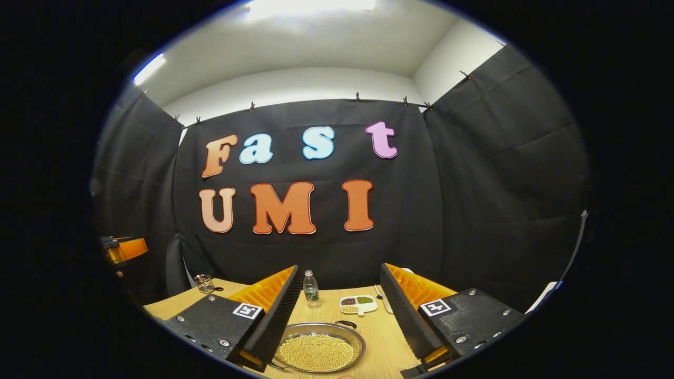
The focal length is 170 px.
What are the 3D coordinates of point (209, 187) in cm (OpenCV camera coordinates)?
(-78.7, -4.0, 80.6)

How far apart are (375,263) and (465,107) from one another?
3.969 ft

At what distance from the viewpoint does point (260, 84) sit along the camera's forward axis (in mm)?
1203

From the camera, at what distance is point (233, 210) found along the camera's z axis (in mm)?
823

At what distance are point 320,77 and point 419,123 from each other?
126.3cm

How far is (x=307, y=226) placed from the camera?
84.2cm

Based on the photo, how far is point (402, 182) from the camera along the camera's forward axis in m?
0.913

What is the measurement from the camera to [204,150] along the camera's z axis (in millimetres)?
790

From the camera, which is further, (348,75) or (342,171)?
(348,75)

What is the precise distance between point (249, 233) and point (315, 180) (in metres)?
0.501

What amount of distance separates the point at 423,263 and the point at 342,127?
1.064 metres

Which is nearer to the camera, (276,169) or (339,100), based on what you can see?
(276,169)

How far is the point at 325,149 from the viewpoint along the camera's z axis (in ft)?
3.065

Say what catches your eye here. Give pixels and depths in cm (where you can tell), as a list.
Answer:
- small snack tray (358,303): 54.6 cm
- water bottle (311,288)
- wooden table (376,337)

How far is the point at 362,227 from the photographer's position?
0.861 meters

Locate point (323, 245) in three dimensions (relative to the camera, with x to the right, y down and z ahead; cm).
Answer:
(-7.6, 30.8, 83.5)

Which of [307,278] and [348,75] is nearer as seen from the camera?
[307,278]

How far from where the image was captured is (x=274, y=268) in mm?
798
